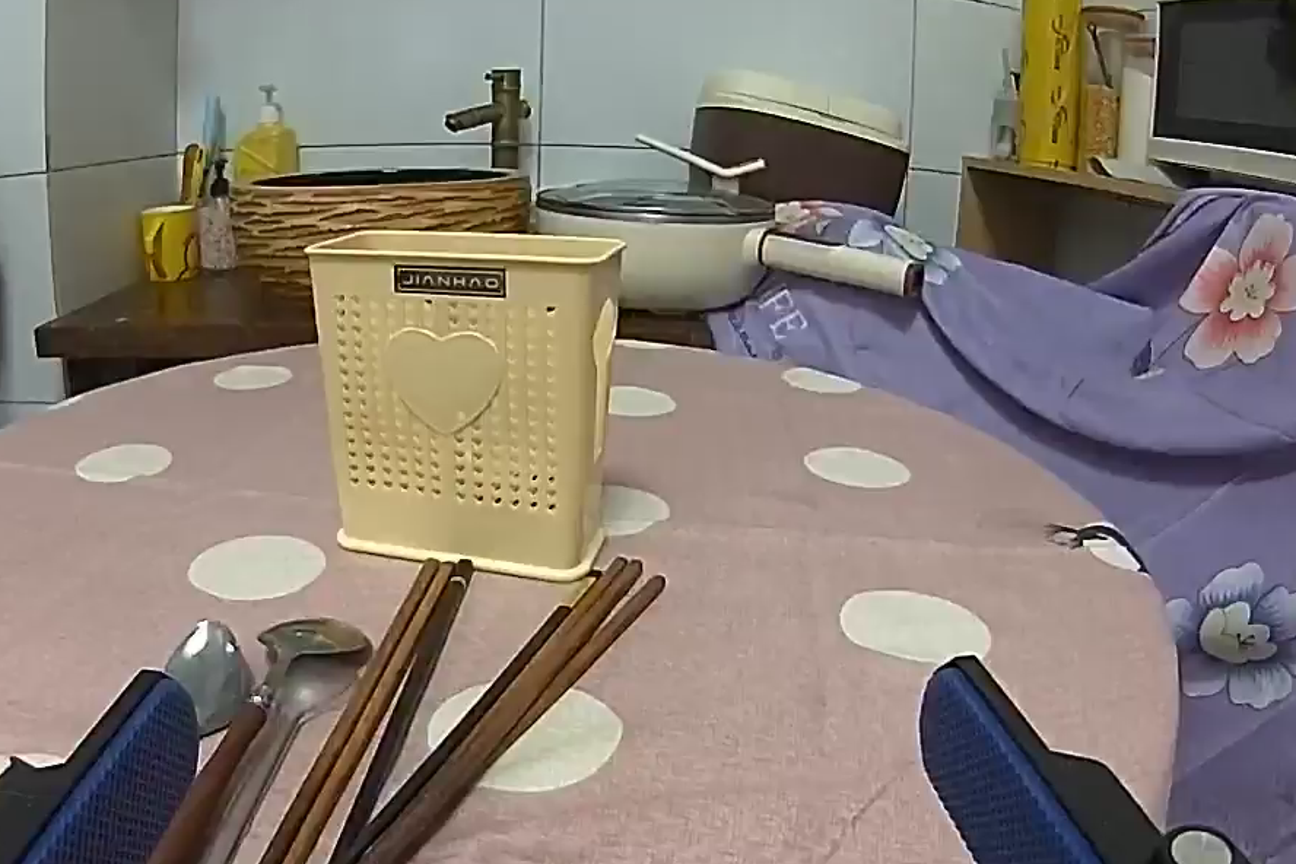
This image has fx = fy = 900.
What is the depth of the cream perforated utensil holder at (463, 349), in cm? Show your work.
True span ≈ 13.5 cm
Opposite edges: (326, 393), (605, 410)
Span in the image = sqrt((605 - 326)^2 + (410 - 393)^2) = 280 px
Depth = focal length * true span / span in the image = 900 * 13.5 / 280 = 43.4 cm
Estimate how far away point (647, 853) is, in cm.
25.4
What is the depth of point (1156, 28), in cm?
89.6
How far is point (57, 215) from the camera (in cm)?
97.8
